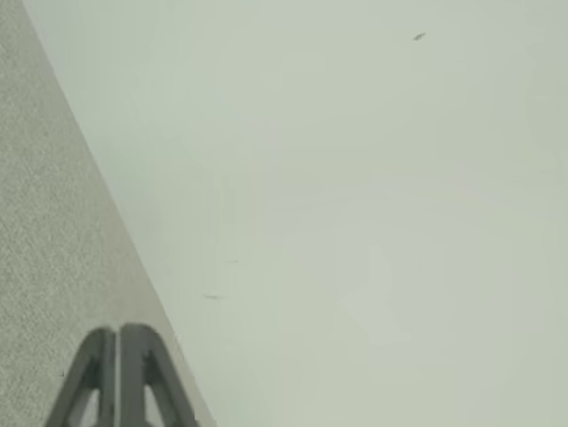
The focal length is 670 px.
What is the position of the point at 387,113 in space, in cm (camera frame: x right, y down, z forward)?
(8.7, -8.6, 65.7)

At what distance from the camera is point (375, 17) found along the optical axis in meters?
0.624

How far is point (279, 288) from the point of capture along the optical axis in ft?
2.336

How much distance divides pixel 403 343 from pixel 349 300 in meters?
0.080

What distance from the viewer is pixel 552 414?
79.6 centimetres

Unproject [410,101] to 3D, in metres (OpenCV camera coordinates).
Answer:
(0.106, -0.095, 0.654)

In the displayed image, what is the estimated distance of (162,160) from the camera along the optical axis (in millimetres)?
645

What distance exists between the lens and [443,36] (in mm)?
637

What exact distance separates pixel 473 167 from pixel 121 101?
1.072 ft

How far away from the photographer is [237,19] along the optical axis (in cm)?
60.9

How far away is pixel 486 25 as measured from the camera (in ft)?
2.094

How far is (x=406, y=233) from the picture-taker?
702 millimetres

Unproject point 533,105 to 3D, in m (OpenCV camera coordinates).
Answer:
(0.209, -0.089, 0.668)

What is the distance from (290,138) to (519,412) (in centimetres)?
41.0

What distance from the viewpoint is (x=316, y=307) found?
0.724 meters

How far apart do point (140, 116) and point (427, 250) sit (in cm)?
30.8

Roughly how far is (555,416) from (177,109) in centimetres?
53.5

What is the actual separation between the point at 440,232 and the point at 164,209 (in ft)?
0.878
